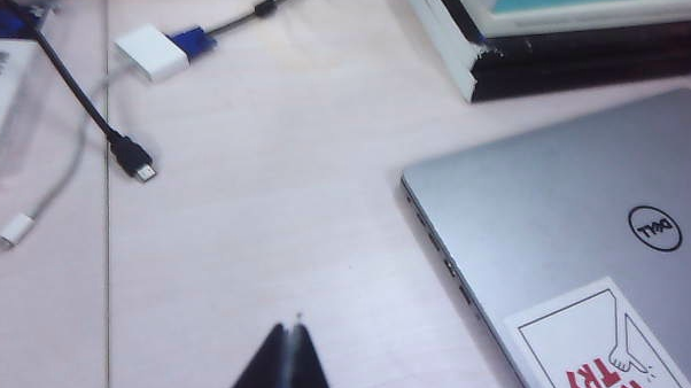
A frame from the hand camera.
To bring the tool in line with the white adapter @ (153, 51), nudge it left.
The forward offset of the black plug @ (133, 158) from the gripper's fingertips along the approach axis is 27.4 centimeters.
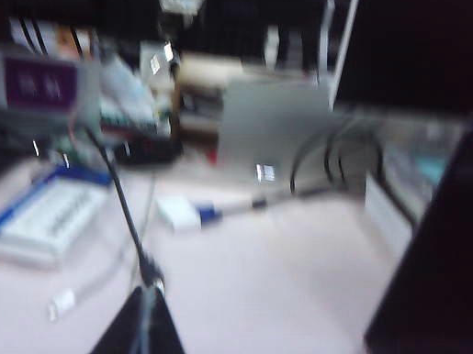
To bring the tool in line with the blue-and-white box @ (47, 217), nudge it left.
The forward offset of the blue-and-white box from the gripper's fingertips along the approach axis is 31.1 centimeters.
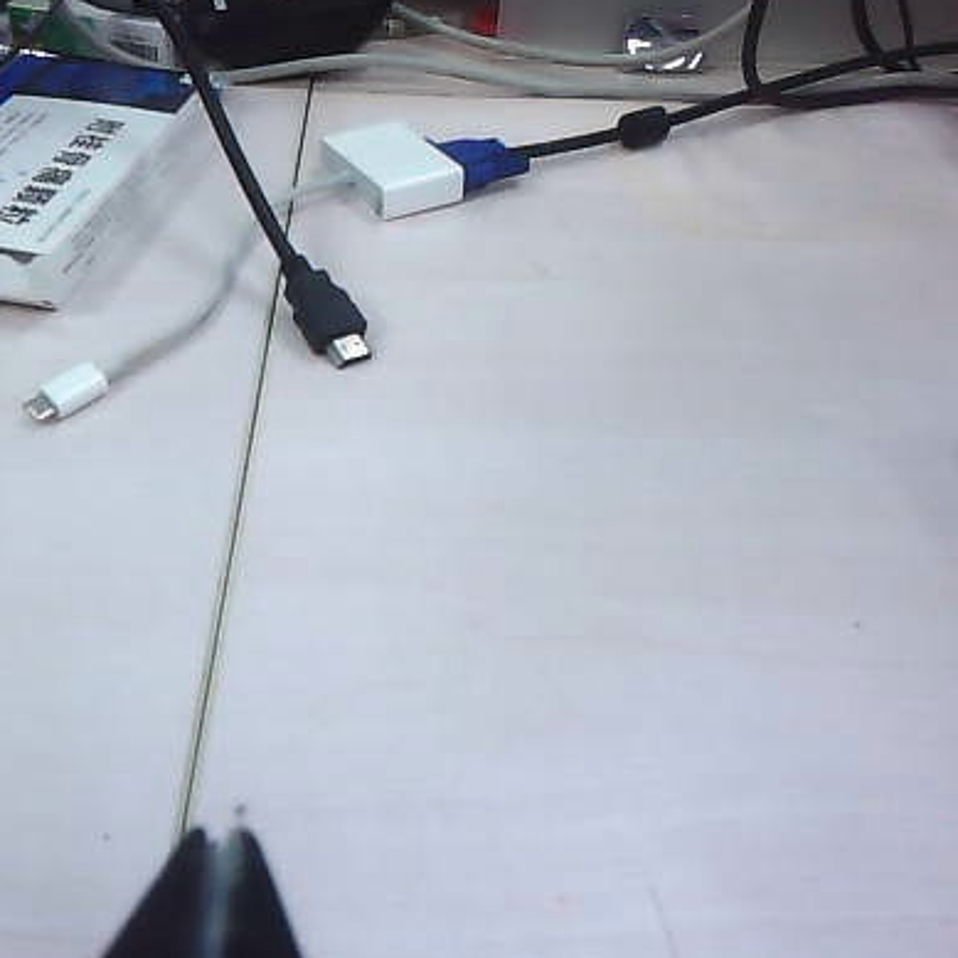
To bring the tool in line with the blue-white box @ (3, 176), nudge it left.
The forward offset of the blue-white box @ (3, 176) from the gripper's fingertips along the approach axis is 35.6 centimeters.
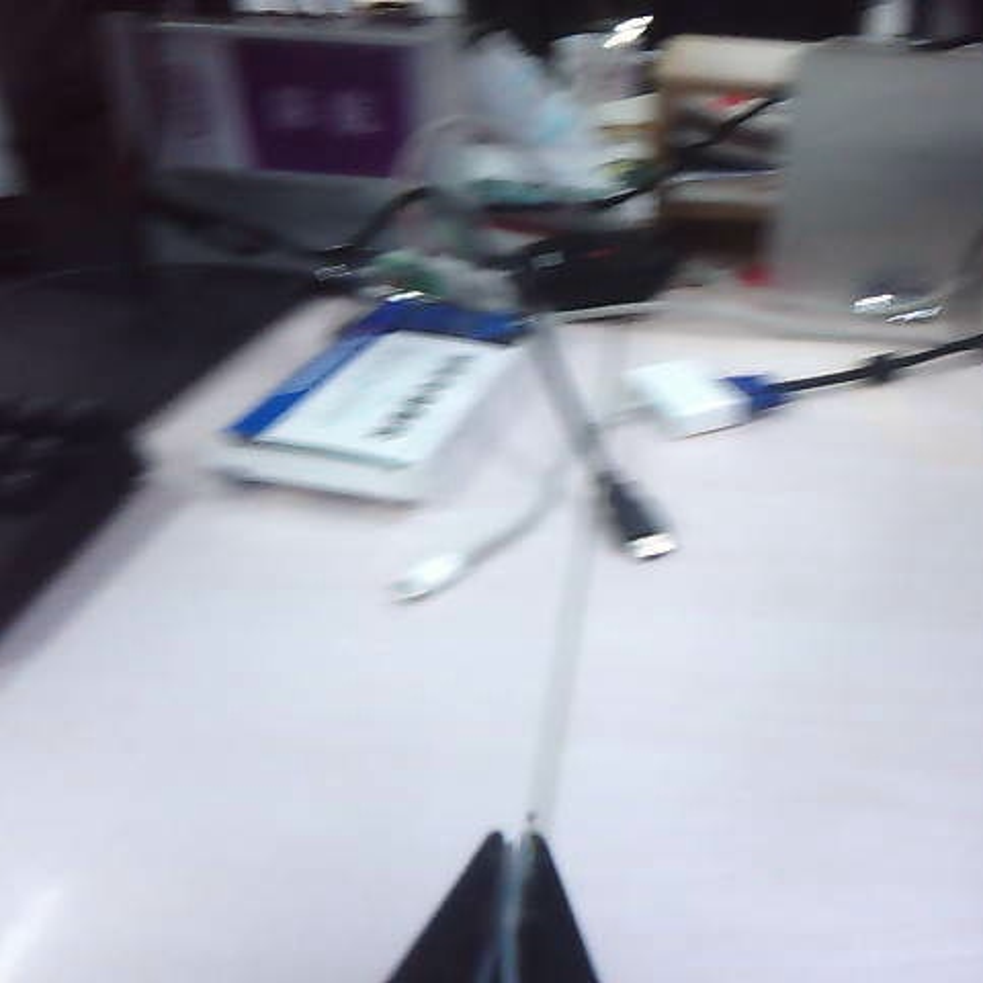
To bring the tool in line with the white-blue box @ (373, 410), nudge it left.
The forward offset of the white-blue box @ (373, 410) from the gripper's fingertips along the approach axis is 34.4 centimeters.
